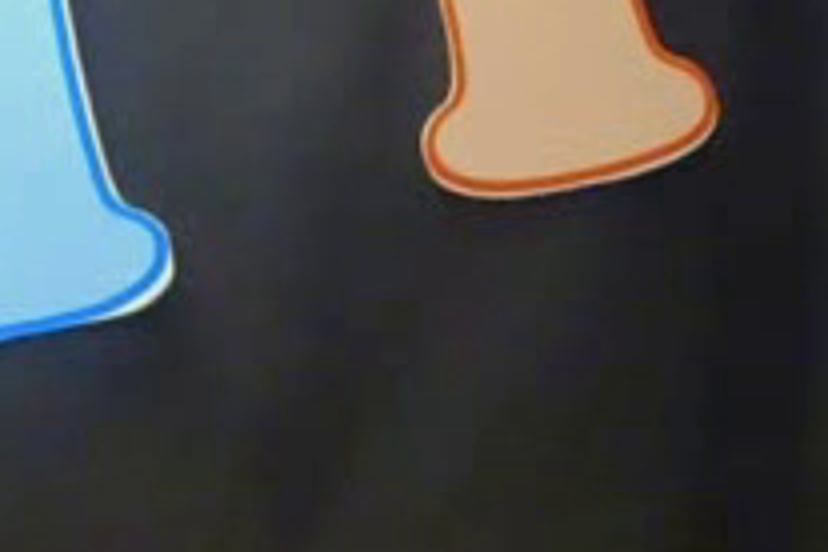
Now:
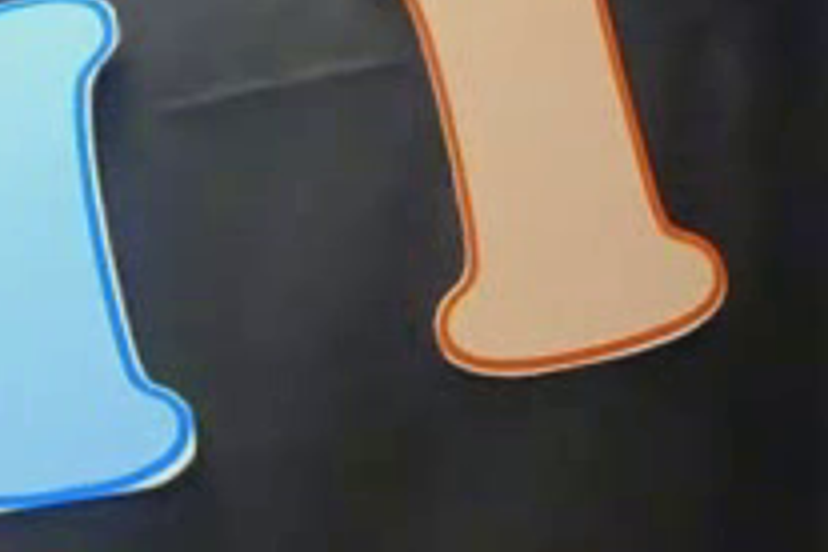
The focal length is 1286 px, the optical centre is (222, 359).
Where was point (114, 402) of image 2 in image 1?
[85, 224]
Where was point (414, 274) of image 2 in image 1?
[397, 92]
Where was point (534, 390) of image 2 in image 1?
[523, 213]
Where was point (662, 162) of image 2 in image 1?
out of view
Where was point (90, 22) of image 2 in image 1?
out of view
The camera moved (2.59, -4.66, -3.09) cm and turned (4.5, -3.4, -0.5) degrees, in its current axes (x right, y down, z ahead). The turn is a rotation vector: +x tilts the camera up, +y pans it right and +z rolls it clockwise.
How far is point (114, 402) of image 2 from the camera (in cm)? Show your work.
In image 1: (85, 224)
Lens distortion: too large to triangulate
Estimated depth ≈ 65.4 cm
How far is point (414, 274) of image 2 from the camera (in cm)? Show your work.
In image 1: (397, 92)
Lens distortion: too large to triangulate
Estimated depth ≈ 64.7 cm
